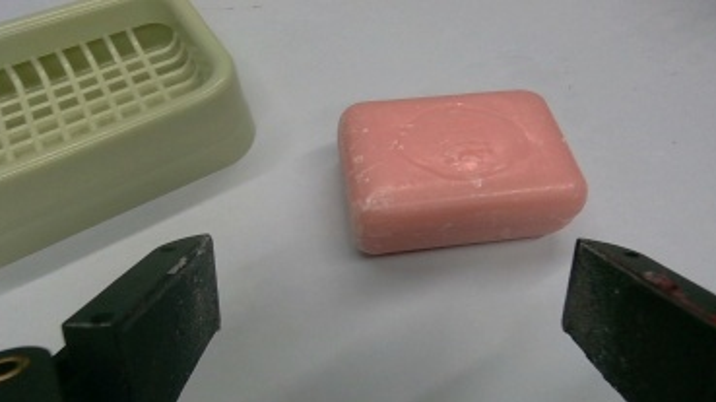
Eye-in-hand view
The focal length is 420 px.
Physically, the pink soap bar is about 7.4 centimetres in length.
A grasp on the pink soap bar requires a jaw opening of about 5.2 centimetres.
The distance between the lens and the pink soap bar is 13.3 centimetres.
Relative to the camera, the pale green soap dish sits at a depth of 16.5 centimetres.
